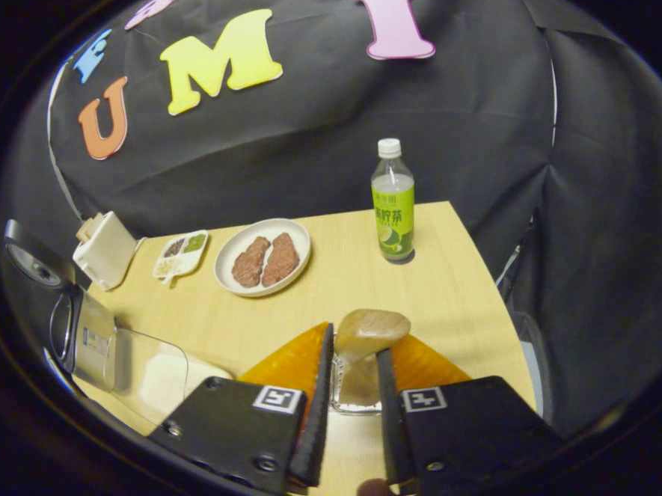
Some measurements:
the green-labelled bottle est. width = 58 mm.
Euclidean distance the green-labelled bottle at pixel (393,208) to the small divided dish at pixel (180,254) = 535 mm.
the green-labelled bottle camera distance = 326 mm.
